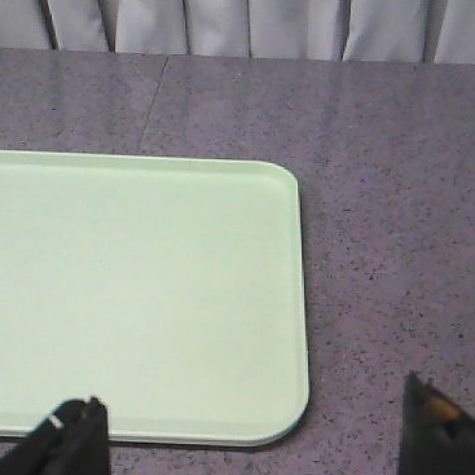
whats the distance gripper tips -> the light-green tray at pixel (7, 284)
about 337 mm
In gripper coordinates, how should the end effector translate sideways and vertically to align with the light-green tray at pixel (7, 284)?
left: 155 mm / down: 86 mm
